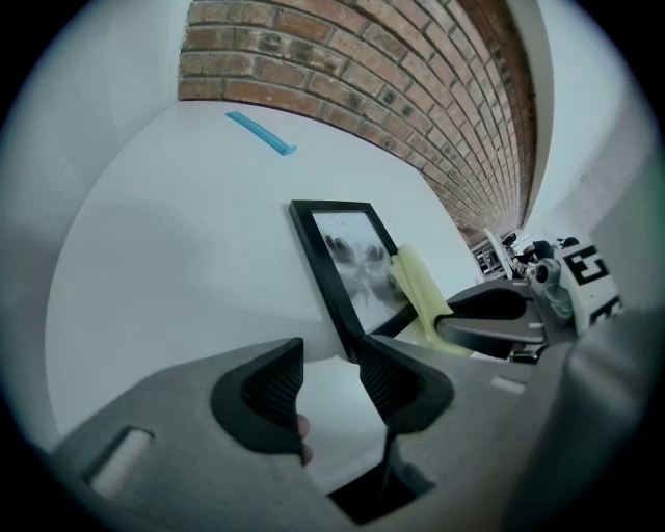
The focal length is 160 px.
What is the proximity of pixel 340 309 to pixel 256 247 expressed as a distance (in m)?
0.08

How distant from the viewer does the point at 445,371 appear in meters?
0.05

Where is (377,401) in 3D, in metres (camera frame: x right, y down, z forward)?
(0.032, 0.092, 0.081)

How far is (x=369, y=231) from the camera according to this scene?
0.18 meters

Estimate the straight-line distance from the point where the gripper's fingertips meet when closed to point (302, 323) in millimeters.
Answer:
29

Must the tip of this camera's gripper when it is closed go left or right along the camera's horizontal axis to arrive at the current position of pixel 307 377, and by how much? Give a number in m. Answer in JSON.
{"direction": "left", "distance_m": 0.024}

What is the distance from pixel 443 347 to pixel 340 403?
0.12 metres

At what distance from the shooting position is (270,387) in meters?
0.07

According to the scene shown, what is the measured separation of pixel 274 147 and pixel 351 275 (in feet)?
0.71

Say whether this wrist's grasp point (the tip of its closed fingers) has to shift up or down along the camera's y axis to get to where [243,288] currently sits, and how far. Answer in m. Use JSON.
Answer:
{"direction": "up", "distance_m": 0.034}

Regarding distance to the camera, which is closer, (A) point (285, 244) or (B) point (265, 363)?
(B) point (265, 363)

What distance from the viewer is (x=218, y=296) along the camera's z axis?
0.304ft

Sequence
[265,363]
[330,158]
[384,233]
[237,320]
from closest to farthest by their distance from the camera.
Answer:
[265,363], [237,320], [384,233], [330,158]

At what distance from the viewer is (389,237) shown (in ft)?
0.62

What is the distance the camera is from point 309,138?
0.26m

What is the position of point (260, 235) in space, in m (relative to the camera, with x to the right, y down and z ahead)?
(-0.059, -0.023, 0.127)

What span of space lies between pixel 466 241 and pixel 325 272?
173.8 centimetres

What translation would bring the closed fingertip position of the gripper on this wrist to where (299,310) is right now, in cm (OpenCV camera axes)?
(-3.0, -1.7, 0.4)

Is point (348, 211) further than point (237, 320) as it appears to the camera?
Yes

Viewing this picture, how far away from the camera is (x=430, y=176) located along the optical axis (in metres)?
0.61

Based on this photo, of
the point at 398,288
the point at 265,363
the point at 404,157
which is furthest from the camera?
the point at 404,157

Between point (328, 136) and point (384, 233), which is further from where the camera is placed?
point (328, 136)

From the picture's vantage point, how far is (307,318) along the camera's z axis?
0.373 ft

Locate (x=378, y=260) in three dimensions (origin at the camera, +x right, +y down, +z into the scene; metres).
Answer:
(0.053, -0.002, 0.166)

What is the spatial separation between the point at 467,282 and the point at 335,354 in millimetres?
358

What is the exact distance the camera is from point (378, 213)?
22.7cm

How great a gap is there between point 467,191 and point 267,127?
115.4 centimetres
